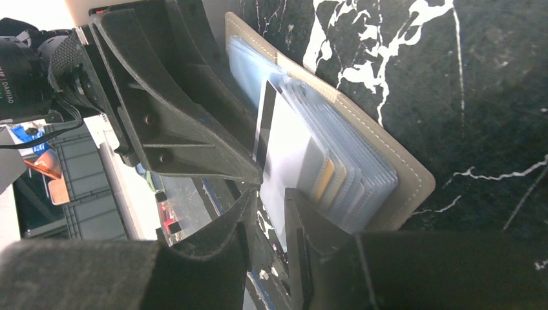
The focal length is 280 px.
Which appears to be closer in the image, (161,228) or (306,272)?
(306,272)

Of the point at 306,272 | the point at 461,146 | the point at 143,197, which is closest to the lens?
the point at 306,272

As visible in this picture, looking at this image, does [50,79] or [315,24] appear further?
[50,79]

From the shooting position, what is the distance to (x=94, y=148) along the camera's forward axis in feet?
8.06

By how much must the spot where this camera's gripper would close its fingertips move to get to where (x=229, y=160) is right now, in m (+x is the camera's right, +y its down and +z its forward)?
(-0.020, -0.016, 0.021)

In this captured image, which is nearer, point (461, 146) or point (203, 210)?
point (461, 146)

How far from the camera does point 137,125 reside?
170 millimetres

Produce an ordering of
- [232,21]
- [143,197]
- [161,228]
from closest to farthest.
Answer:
[232,21] < [161,228] < [143,197]

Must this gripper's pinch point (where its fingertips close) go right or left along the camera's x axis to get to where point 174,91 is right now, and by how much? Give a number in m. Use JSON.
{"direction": "left", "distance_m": 0.049}

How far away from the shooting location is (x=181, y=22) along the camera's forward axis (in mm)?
171

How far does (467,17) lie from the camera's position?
8.2 cm

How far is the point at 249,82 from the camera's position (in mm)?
170

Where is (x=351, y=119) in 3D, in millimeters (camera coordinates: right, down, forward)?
(35, -17, 128)

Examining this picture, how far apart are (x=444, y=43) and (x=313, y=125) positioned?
56mm

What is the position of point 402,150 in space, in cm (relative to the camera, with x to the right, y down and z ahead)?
(5.2, -0.3, 11.2)

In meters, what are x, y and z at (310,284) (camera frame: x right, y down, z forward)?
(0.009, 0.031, 0.067)

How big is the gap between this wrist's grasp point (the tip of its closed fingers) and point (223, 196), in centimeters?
21.6

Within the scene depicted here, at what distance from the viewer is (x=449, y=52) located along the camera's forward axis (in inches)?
3.51

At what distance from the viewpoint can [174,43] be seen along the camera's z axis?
0.18 metres

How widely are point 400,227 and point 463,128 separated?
5.5cm

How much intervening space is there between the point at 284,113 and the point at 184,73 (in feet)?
0.27

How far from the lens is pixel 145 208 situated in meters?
2.23

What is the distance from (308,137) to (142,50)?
0.10 metres

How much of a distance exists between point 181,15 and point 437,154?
0.16 m

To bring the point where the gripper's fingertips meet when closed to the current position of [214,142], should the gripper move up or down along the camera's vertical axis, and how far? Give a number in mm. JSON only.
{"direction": "up", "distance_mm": 27}

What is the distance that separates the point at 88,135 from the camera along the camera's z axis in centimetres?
251.5

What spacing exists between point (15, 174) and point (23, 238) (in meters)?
1.85
